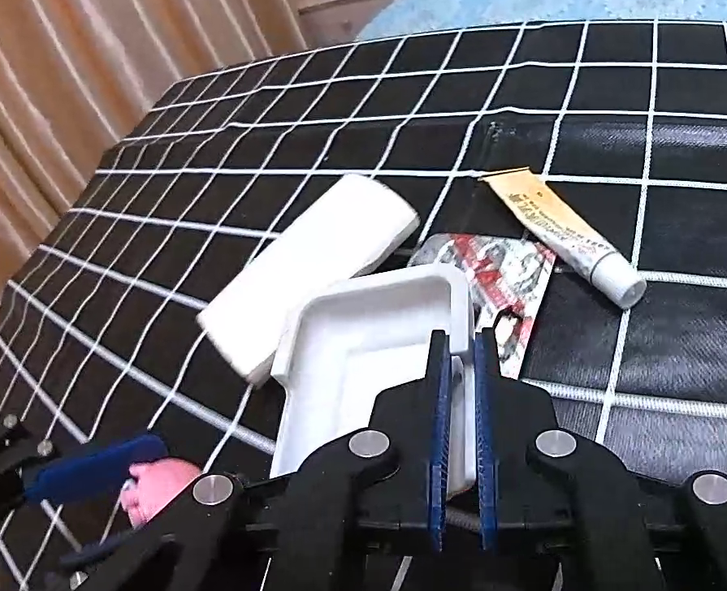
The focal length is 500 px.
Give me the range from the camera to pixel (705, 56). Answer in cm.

19.5 cm

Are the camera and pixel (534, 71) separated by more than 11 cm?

Yes

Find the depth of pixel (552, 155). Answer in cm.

20.3 cm

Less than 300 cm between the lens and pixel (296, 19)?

Yes

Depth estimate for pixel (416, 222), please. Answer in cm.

19.2 cm

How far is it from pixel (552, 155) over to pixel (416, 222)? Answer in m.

0.071 m

